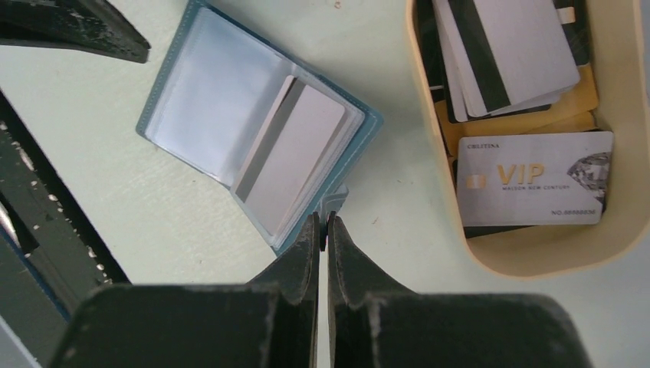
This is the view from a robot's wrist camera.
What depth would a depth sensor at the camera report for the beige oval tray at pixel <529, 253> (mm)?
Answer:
203 mm
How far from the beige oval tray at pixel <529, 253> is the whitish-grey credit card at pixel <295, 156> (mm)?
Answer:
156 mm
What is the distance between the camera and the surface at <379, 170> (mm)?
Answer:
228 mm
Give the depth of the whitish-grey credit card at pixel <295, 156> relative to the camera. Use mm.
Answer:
194 mm
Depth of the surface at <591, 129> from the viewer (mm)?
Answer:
191 mm
